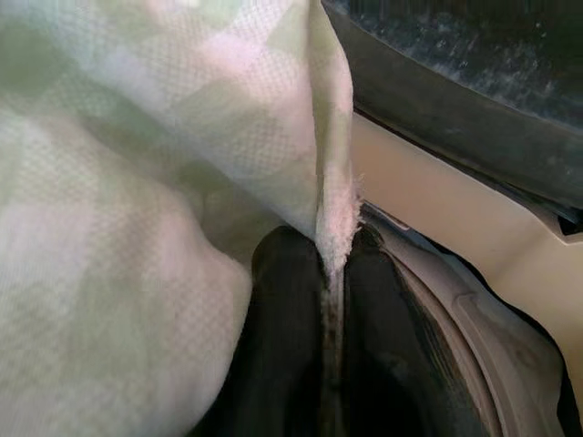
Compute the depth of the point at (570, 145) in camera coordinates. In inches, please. 9.9
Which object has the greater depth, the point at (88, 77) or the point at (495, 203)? point at (495, 203)
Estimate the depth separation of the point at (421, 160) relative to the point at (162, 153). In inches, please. 9.1
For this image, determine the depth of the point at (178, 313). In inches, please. 2.1
